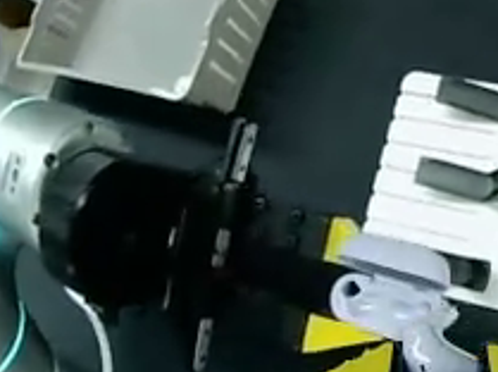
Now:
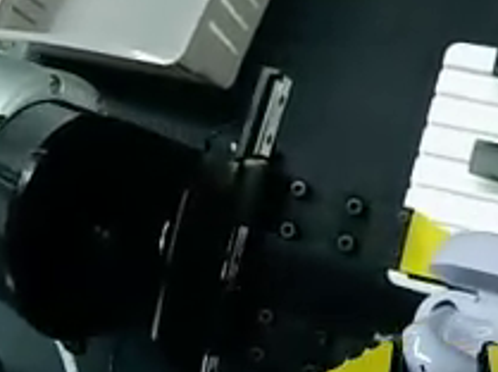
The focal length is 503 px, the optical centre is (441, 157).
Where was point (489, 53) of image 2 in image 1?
[435, 81]
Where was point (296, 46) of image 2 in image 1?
[281, 76]
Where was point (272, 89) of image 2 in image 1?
[243, 132]
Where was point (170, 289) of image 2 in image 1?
[176, 278]
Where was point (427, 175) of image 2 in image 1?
[386, 184]
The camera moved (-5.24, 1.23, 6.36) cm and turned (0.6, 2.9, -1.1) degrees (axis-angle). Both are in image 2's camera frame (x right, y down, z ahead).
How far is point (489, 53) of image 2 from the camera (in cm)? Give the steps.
Same point in image 1: (435, 81)
Lens distortion: small
Without the rotation = (435, 81) rotated by (-0.6, -2.9, 1.1) degrees = (411, 86)
Parallax in x = 411 - 489 = -78 px
Pixels from centre = 411 - 441 = -30 px
Depth = (focal length * move right - pixels from centre * move ahead) / parallax = (503 * (-5.24) - (-30) * 6.36) / (-78) = (-2635.72 - (-190.8)) / (-78) = -2444.92 / (-78) = 31.3 cm
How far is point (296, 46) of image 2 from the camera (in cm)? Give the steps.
Same point in image 1: (281, 76)
Lens distortion: too large to triangulate
Estimated depth: about 35.8 cm
